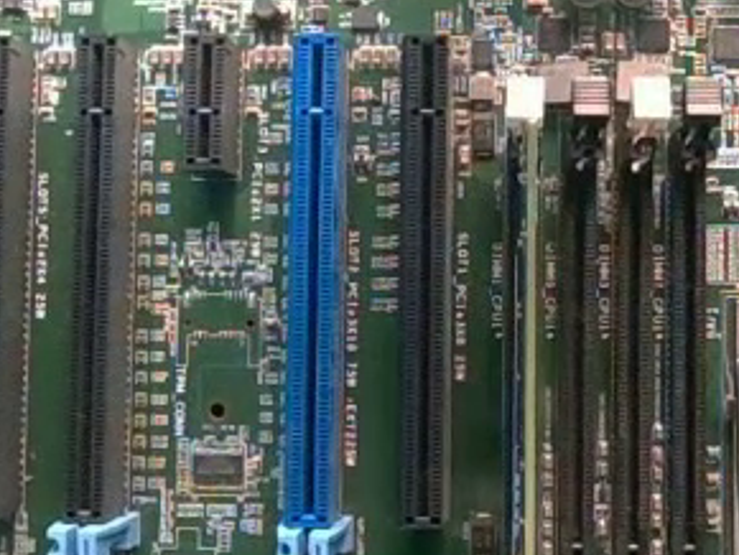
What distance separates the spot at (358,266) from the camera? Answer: 194 millimeters
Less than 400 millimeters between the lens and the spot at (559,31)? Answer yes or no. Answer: yes
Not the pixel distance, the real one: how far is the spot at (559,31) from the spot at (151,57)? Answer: 79 millimeters
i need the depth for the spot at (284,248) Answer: 196 millimeters
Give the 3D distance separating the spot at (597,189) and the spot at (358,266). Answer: 48 millimeters
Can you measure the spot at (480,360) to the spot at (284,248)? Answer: 43 millimeters
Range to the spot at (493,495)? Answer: 188 millimeters
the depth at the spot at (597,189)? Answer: 185 millimeters
